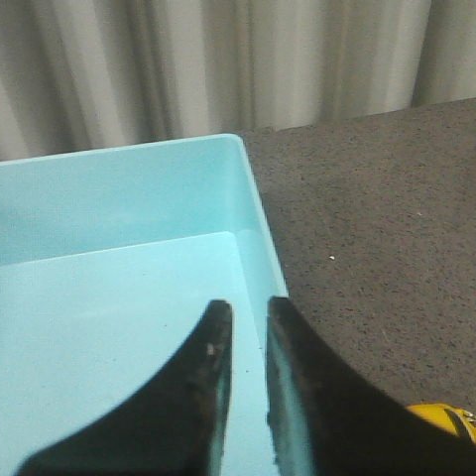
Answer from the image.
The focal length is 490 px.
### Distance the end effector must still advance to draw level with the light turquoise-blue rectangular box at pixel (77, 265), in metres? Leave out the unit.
0.283

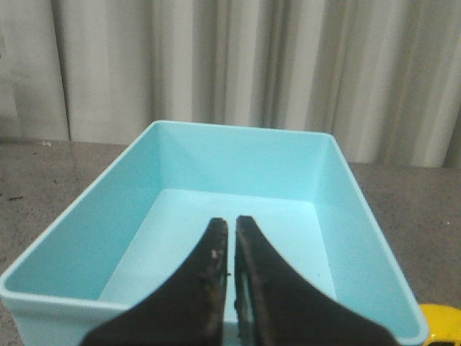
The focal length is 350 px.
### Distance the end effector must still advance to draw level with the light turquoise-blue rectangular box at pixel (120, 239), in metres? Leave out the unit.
0.212

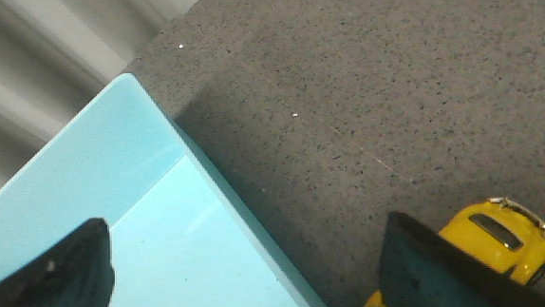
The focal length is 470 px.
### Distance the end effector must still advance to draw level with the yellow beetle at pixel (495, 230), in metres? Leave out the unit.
0.103

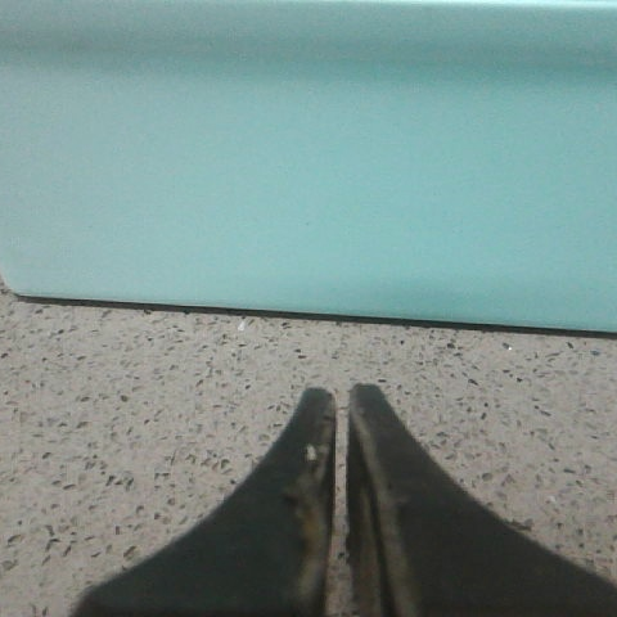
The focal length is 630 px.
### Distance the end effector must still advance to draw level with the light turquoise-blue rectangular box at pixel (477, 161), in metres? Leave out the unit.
0.070

